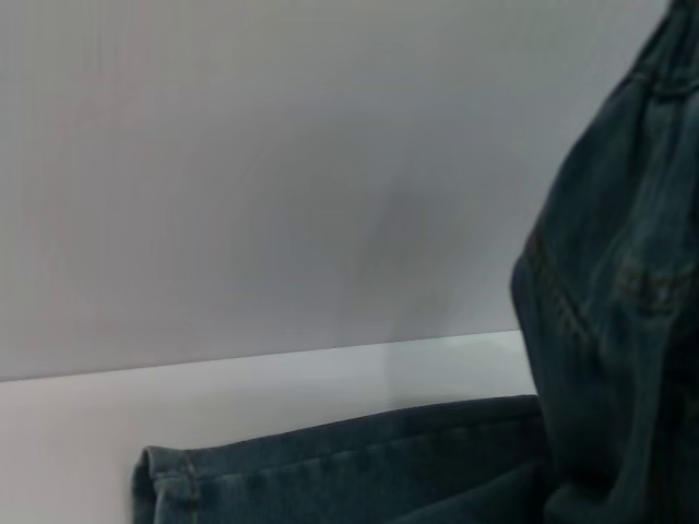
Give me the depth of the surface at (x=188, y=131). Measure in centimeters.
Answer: The camera is 27.0 centimeters from the surface at (x=188, y=131).
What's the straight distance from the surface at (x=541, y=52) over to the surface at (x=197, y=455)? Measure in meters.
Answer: Looks like 0.237 meters.
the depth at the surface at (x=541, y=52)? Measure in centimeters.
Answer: Roughly 31.3 centimeters.
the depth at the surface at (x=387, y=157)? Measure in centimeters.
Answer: Around 31.5 centimeters.
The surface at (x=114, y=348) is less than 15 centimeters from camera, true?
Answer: No.
